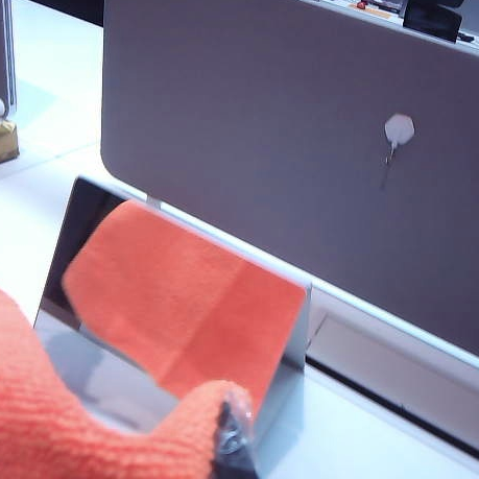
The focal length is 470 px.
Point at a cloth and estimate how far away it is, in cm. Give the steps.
Location: (198, 314)
Edges: (77, 256), (278, 361)
Size in the image = √((278 - 77)² + (361 - 256)²) = 227 px
Physical size ≈ 16.8 cm
Distance = focal length · physical size / size in the image = 470 · 16.8 / 227 = 34.8 cm
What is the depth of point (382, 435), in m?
0.48
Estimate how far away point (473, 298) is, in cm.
55.1
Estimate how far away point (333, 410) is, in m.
0.50
